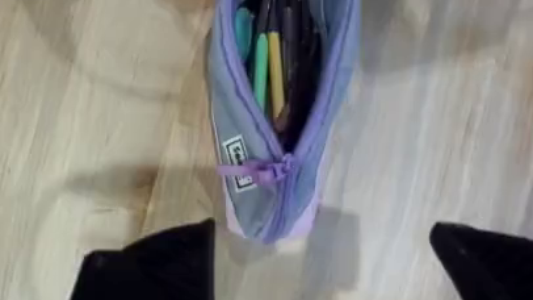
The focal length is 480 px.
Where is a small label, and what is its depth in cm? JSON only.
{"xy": [234, 145], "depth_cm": 33.8}
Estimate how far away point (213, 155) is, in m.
0.403
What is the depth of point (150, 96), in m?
0.401
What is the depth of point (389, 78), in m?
0.415
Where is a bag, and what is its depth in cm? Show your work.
Position in the image: (271, 173)
Edges: (211, 96), (342, 99)
Size in the image = √((342 − 211)² + (99 − 96)²) = 131 px
Actual size ≈ 9.3 cm
Distance = focal length × actual size / size in the image = 480 × 9.3 / 131 = 34.1 cm
